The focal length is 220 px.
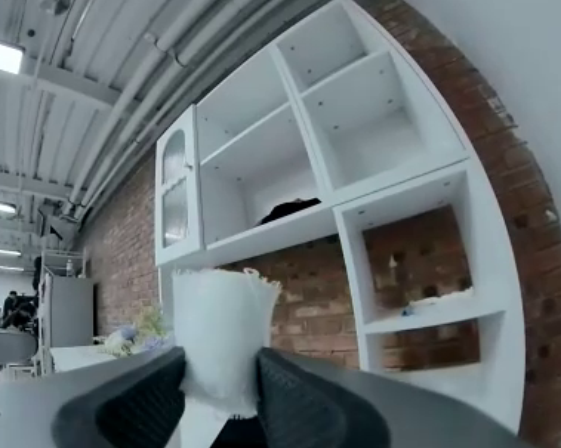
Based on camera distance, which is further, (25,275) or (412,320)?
(25,275)

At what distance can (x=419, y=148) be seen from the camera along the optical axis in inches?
24.38

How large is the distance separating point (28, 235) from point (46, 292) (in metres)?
2.391

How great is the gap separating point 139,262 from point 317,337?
140.3 cm

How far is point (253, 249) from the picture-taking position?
0.731m

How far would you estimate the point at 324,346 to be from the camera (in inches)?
27.47

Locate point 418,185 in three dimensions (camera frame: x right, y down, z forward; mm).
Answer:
(257, -72, 406)

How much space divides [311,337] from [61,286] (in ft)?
8.296

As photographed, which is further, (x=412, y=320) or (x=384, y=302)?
(x=384, y=302)

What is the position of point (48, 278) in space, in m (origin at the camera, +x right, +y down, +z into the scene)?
(-2.359, 0.546, 1.476)

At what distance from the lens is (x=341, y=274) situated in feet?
2.392

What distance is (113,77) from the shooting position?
51.18 inches

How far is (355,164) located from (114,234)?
87.24 inches

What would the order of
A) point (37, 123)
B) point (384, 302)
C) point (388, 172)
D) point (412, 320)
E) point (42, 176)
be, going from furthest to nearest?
point (42, 176) → point (37, 123) → point (384, 302) → point (388, 172) → point (412, 320)

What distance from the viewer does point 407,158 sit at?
0.633 meters

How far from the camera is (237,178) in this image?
875 millimetres

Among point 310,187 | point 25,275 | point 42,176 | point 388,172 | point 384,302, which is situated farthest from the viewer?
point 25,275

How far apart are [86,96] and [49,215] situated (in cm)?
239.9

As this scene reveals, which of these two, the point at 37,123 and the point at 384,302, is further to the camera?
the point at 37,123

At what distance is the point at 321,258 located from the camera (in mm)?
773

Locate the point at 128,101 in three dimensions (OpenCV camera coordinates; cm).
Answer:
(-100.2, -89.3, 122.1)

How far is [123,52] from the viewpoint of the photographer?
1.169m

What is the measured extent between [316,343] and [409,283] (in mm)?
353
